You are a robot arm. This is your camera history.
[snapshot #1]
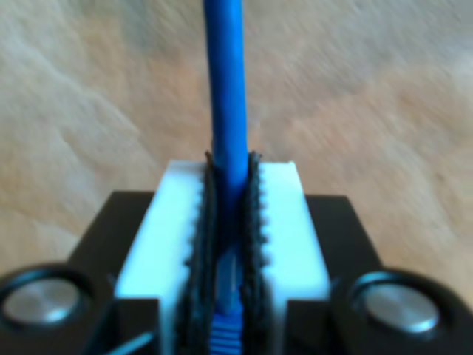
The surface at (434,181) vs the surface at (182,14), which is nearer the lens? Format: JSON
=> {"result": "surface at (182,14)"}
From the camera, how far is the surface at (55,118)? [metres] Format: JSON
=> {"result_m": 0.129}
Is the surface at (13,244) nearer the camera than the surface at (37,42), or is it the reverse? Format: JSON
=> {"result": "surface at (37,42)"}
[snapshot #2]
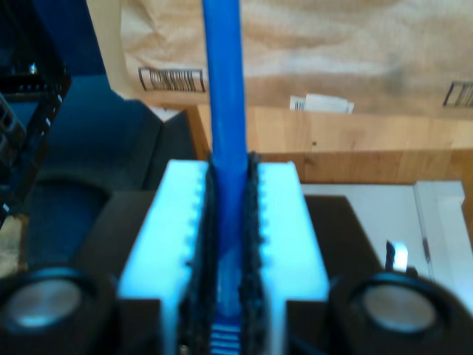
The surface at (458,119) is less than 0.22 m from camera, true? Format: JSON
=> {"result": false}
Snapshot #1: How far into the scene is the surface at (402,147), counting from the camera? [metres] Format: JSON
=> {"result_m": 0.135}
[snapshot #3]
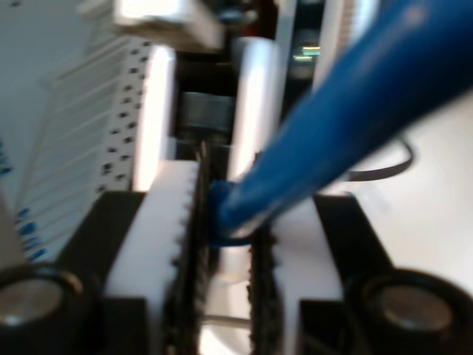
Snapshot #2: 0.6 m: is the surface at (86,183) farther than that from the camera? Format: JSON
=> {"result": true}
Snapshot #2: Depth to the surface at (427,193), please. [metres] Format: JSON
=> {"result_m": 1.907}
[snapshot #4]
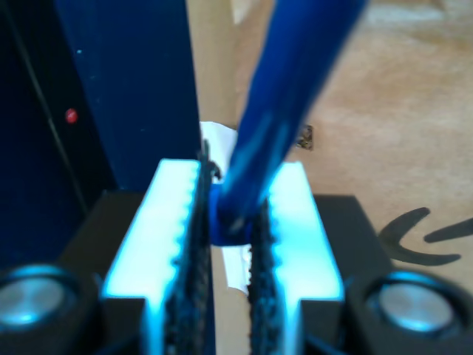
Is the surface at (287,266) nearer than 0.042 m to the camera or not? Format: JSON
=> {"result": false}
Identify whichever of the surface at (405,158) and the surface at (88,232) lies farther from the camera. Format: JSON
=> {"result": "surface at (405,158)"}
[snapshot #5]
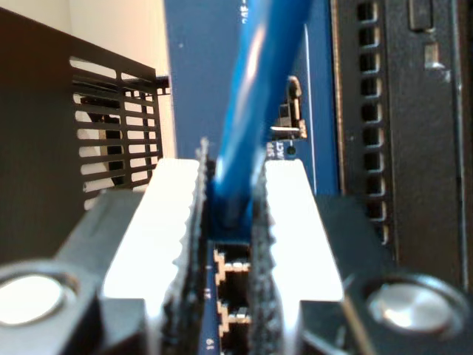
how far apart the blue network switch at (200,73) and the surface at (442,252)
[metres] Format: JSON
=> {"result_m": 0.074}
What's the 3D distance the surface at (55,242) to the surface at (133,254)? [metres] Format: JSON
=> {"result_m": 0.283}
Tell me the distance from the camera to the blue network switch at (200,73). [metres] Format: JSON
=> {"result_m": 0.121}
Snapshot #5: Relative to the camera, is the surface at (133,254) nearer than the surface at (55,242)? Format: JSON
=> {"result": true}
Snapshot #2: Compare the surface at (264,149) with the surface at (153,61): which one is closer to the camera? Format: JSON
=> {"result": "surface at (153,61)"}
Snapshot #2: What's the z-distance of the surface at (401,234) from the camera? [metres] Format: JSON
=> {"result_m": 1.857}
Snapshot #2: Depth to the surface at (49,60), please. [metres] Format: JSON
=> {"result_m": 0.583}
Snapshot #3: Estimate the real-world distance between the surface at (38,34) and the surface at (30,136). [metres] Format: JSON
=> {"result_m": 0.730}
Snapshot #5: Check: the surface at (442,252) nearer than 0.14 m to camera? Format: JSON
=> {"result": true}
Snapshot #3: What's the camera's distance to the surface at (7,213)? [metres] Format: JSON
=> {"result_m": 2.901}
